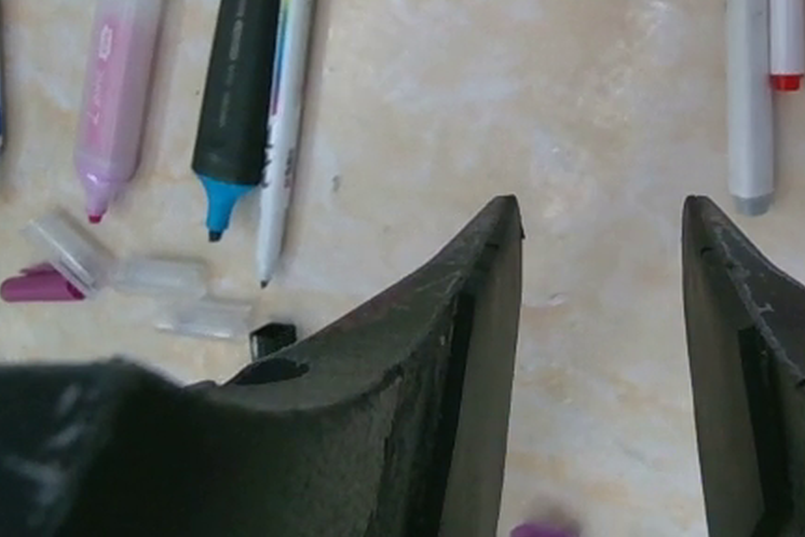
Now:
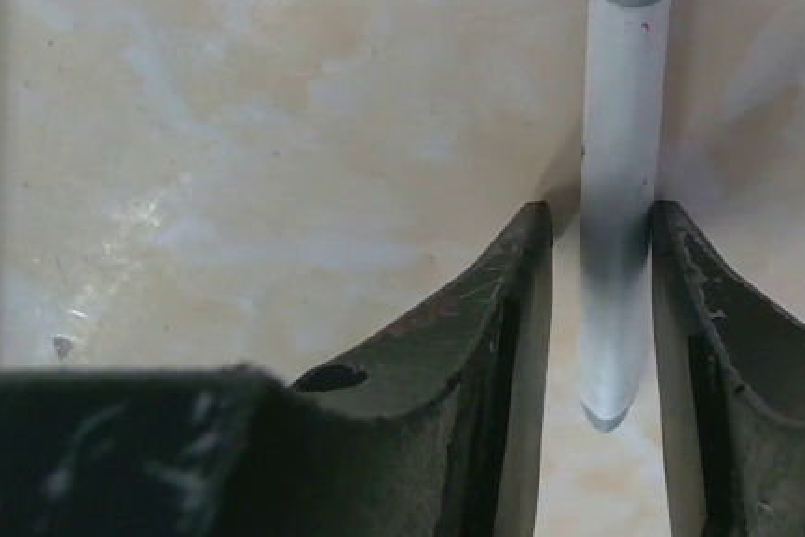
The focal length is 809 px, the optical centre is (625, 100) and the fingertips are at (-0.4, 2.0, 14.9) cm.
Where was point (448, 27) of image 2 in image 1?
out of view
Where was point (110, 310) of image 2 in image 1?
[362, 152]
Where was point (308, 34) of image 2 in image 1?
out of view
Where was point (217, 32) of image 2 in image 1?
out of view
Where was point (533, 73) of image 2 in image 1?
out of view
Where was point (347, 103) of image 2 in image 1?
out of view
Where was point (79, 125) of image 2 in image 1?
[359, 28]
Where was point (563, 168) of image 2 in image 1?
[590, 13]
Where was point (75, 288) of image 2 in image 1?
[347, 138]
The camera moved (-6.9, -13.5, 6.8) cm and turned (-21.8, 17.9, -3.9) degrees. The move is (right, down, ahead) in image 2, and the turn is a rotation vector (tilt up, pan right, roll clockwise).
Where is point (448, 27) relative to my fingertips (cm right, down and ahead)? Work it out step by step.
Same point in image 1: out of view, so can't triangulate
Depth ≈ 13.3 cm
Right of the camera = (x − centre x) × depth ÷ focal length = (448 − 625) × 13.3 ÷ 809 = -2.9 cm
Down from the camera = (y − centre y) × depth ÷ focal length = (27 − 100) × 13.3 ÷ 809 = -1.2 cm
Offset = (right, down, depth) − fingertips = (-2.9, -1.2, 13.3) − (-0.4, 2.0, 14.9) = (-2.5, -3.2, -1.6) cm
Between the fingers? no
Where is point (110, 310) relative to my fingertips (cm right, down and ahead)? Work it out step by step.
Same point in image 1: (362, 152)
Lens distortion: small
With the camera's turn undone = (362, 152) rotated by (21.8, -17.9, 3.9) degrees = (16, -221)
Shift in y = -221 − 310 = -531 px
Pixels from centre = -221 − 100 = -321 px
Depth = (focal length × move down − pixels from centre × move ahead) ÷ shift = (809 × (-13.5) − (-321) × 6.8) ÷ (-531) = (-10921.5 − (-2182.8)) ÷ (-531) = -8738.7 ÷ (-531) = 16.5 cm
Right of the camera ≈ -10.7 cm
Down from the camera ≈ 4.3 cm
Offset = (right, down, depth) − fingertips = (-10.7, 4.3, 16.5) − (-0.4, 2.0, 14.9) = (-10.3, 2.3, 1.6) cm
Between the fingers? no
